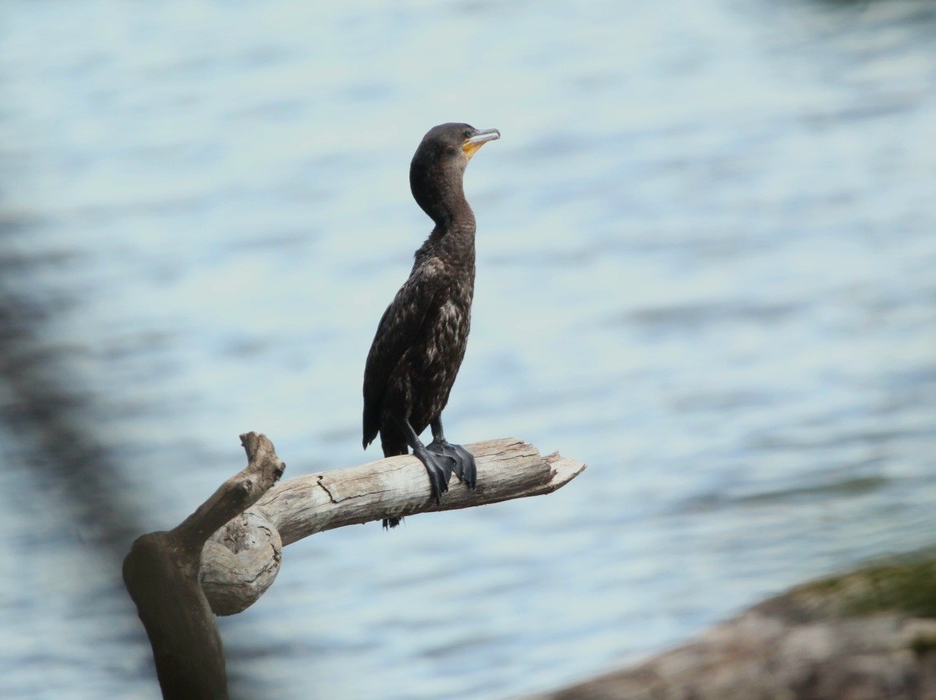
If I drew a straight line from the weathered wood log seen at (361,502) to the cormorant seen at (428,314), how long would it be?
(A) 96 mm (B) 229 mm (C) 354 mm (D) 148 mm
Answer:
(C) 354 mm
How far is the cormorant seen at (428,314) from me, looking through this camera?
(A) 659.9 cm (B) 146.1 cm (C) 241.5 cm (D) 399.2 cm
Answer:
(C) 241.5 cm
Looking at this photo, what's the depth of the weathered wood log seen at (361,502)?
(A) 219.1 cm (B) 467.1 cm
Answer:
(A) 219.1 cm
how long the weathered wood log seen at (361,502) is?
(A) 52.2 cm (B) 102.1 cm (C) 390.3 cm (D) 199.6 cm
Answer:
(A) 52.2 cm
